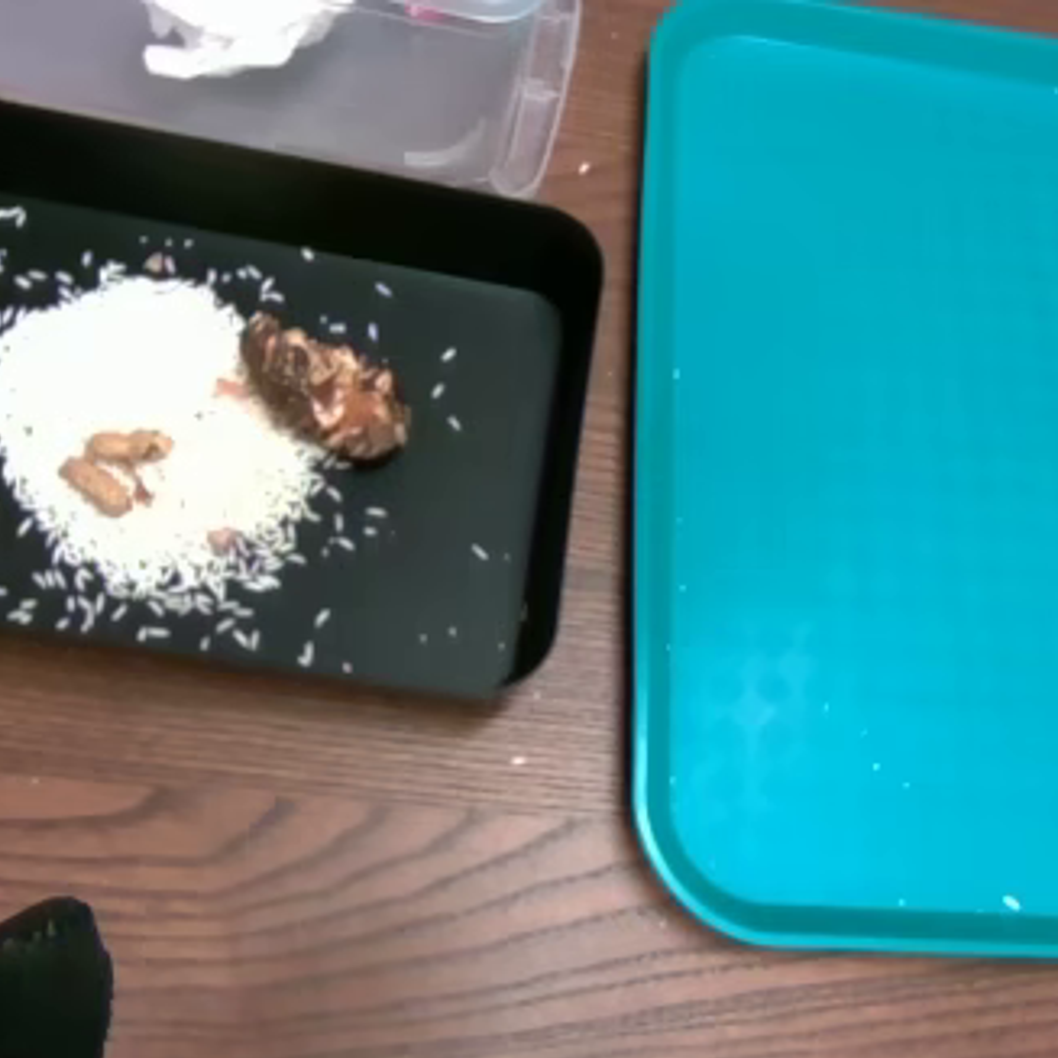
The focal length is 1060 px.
Could a parallel gripper set to 0.6 inches close around the small brown food scrap at (328, 389)? True or false?
Answer: False
Tell me how long the small brown food scrap at (328, 389) is, end to end.
Answer: Maybe 2.4 inches.
